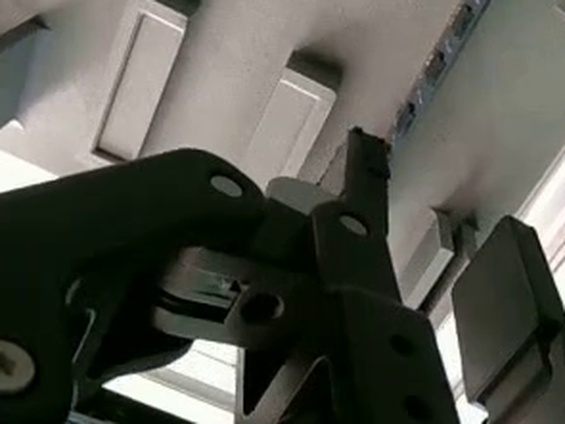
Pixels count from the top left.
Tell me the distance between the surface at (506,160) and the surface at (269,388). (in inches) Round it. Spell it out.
six inches
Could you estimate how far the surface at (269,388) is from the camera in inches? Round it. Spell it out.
five inches
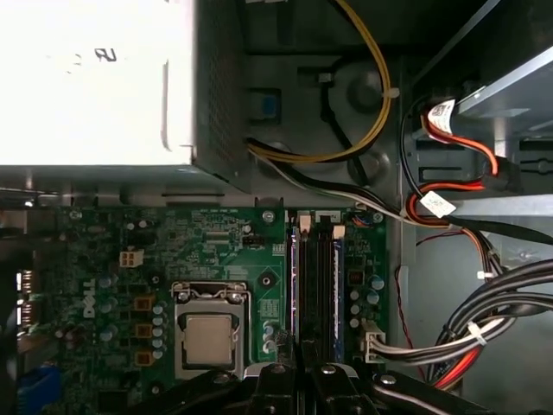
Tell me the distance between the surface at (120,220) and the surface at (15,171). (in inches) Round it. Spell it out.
five inches
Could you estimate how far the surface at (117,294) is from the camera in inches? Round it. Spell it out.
nine inches
